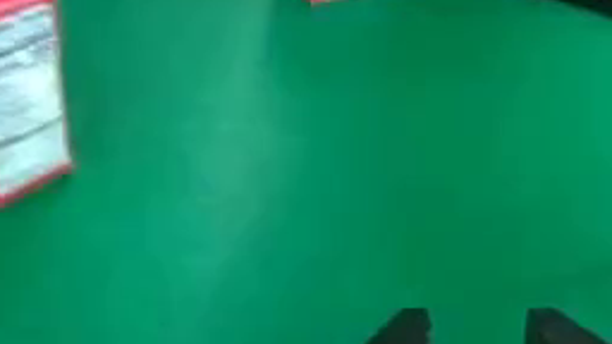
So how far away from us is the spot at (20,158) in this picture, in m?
roughly 0.366 m
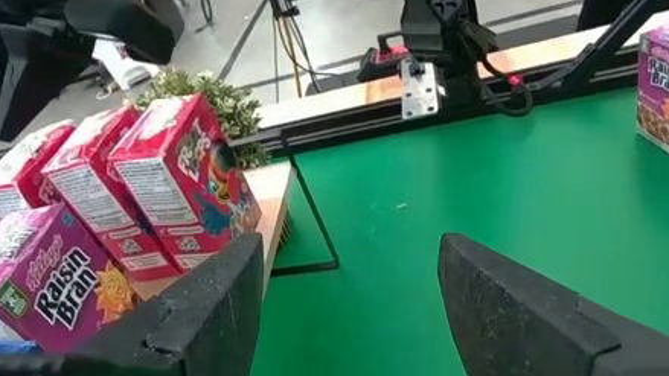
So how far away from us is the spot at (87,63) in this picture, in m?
roughly 0.323 m
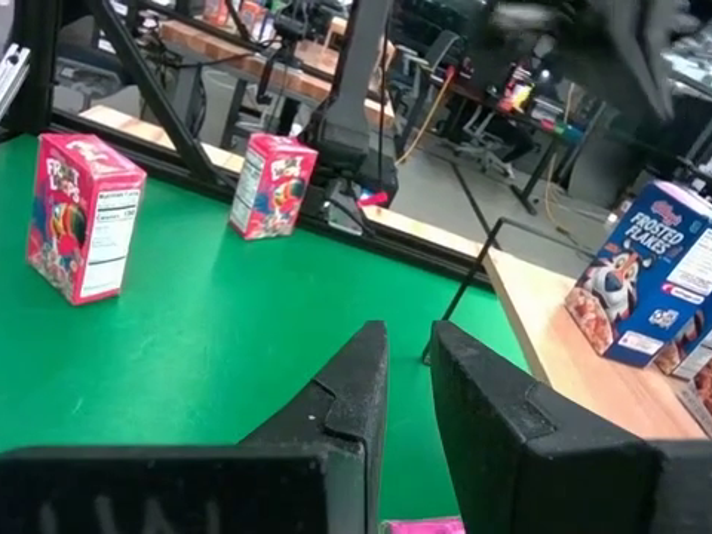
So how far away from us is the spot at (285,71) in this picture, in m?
roughly 1.545 m
